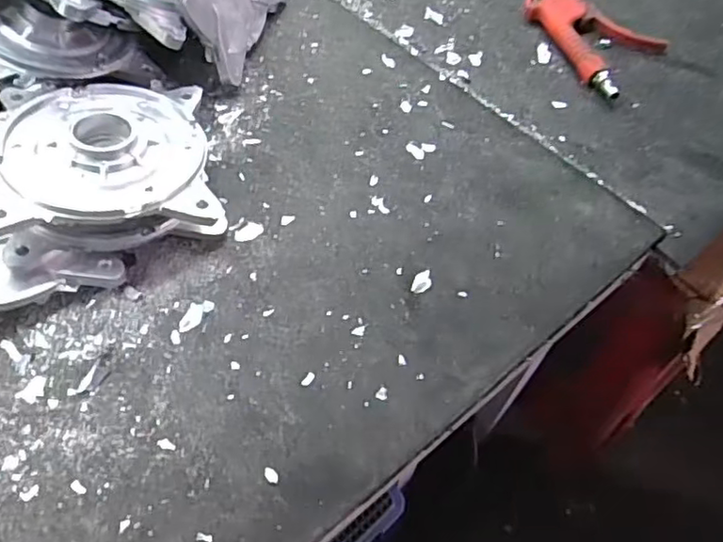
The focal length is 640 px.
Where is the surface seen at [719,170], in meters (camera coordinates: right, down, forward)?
(0.266, -0.076, 0.495)

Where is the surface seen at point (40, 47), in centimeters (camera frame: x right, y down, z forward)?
(-25.0, -17.4, 46.9)

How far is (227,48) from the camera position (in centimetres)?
50.5

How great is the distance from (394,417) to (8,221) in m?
0.26

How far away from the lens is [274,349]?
15.97 inches

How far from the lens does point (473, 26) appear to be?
1.918 feet

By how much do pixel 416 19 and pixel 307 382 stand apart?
14.63 inches

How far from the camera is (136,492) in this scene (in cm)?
35.3

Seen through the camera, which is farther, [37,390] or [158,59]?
[158,59]

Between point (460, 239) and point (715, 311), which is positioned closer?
point (460, 239)

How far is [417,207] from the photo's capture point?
18.60 inches

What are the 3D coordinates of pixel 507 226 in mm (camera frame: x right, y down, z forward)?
(104, -32, 464)

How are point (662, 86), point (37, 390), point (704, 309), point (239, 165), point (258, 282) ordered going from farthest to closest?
point (704, 309), point (662, 86), point (239, 165), point (258, 282), point (37, 390)

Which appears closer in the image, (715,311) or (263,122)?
(263,122)

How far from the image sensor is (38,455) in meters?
0.36

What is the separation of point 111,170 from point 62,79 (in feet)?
0.39

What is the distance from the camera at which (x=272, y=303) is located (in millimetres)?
423

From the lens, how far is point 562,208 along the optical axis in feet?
1.55

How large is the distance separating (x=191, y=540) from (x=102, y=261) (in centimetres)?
18.6

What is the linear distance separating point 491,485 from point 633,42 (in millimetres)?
651

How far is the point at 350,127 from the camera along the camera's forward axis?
512 mm

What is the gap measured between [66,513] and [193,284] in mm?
157

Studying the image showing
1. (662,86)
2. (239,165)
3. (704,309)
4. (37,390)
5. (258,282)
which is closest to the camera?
(37,390)
